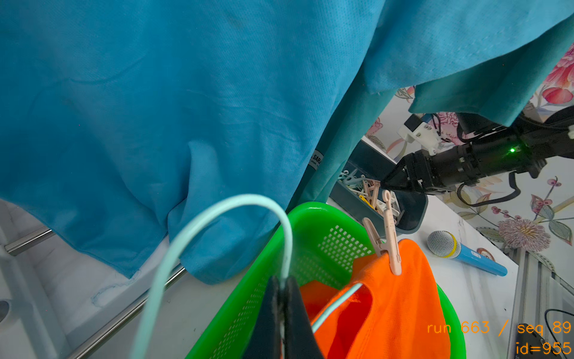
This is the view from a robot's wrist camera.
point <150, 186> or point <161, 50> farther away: point <150, 186>
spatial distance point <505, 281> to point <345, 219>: 44.0 centimetres
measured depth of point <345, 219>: 31.0 centimetres
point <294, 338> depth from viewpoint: 6.2 centimetres
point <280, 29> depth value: 14.4 centimetres
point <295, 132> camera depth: 19.9 centimetres
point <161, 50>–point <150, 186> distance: 15.6 centimetres
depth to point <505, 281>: 44.0 centimetres
